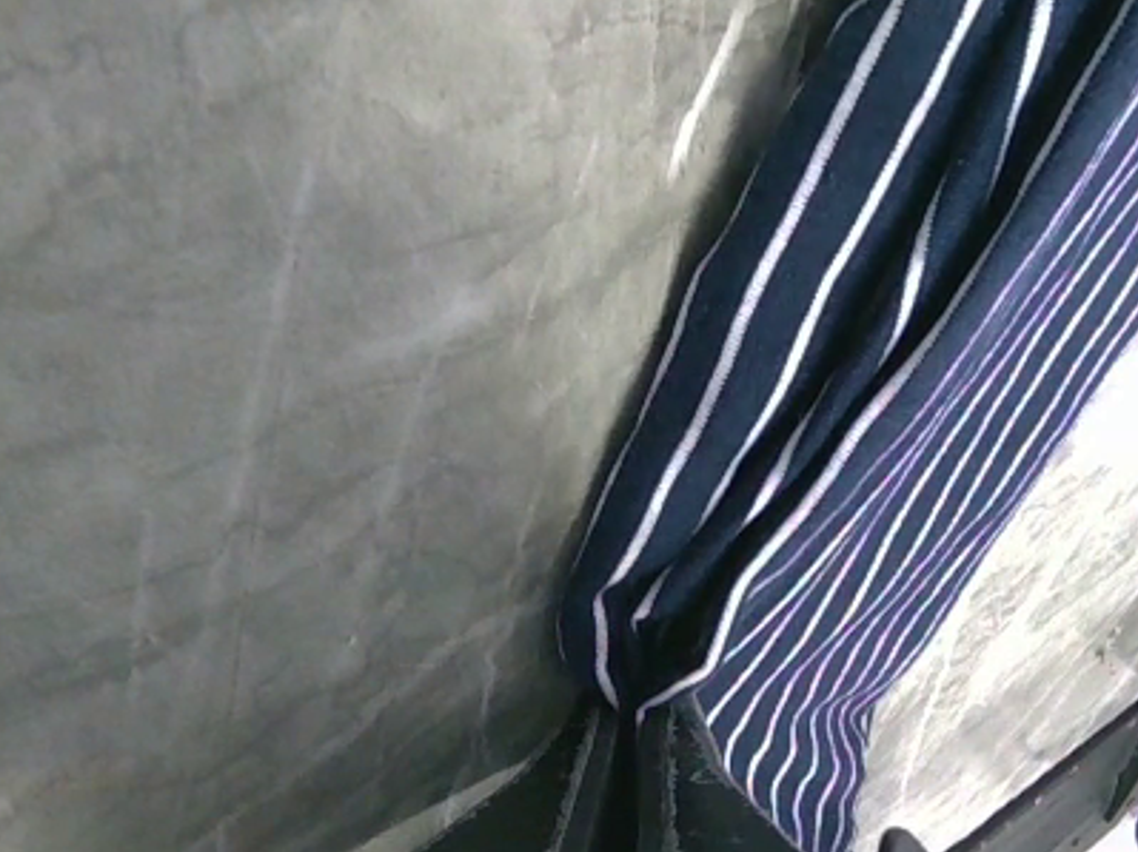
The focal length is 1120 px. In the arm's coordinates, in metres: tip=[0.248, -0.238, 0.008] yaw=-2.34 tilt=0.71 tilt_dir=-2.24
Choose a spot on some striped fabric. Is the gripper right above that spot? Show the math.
Striped fabric: pixel (1062, 66)
Spot straight below the gripper: (616, 687)
Offset right in the picture ≈ 0.048 m
Offset up in the picture ≈ 0.076 m
Picture right, in the arm's axes = (cos(yaw), sin(yaw)) = (cos(-2.34), sin(-2.34)) = (-0.696, -0.718)
Picture up, in the arm's axes = (-sin(yaw), cos(yaw)) = (0.718, -0.696)
Move = offset right × picture right + offset up × picture up = 0.048 × (-0.696, -0.718) + 0.076 × (0.718, -0.696) = (0.021, -0.087) m
Goal = tip + move = (0.248, -0.238) + (0.021, -0.087) = (0.269, -0.325) m
Length of the move = √(0.021² + (-0.087)²) = 0.089 m
Lined up (within 0.02 m)? 0.089 ≥ 0.02, so no
